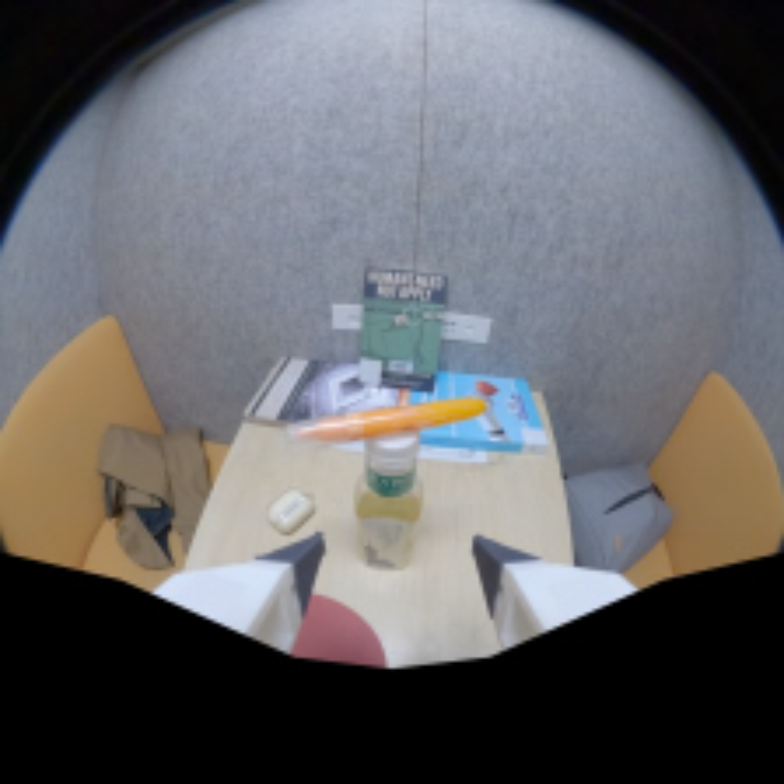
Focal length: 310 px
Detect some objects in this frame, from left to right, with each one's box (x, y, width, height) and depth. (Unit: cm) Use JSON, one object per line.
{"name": "orange marker pen", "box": [287, 399, 199, 45], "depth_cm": 20.7}
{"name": "red round mat", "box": [290, 595, 95, 73], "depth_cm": 24.6}
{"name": "clear plastic bottle", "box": [354, 434, 70, 136], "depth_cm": 23.0}
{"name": "green book", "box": [360, 270, 88, 122], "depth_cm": 50.9}
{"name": "blue book", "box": [410, 371, 140, 81], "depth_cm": 49.5}
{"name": "grey bag", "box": [567, 466, 105, 104], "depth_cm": 47.5}

